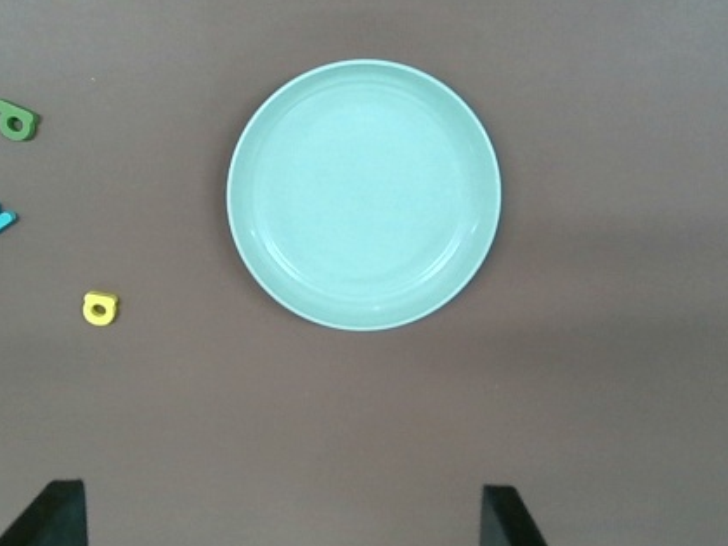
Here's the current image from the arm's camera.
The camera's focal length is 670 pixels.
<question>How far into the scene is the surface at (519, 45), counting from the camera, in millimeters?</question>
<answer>Roughly 486 mm</answer>
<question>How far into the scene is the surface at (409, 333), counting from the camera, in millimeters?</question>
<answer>Roughly 541 mm</answer>
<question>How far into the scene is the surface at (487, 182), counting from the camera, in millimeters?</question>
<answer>Roughly 489 mm</answer>
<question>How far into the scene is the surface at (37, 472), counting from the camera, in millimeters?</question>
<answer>Roughly 563 mm</answer>
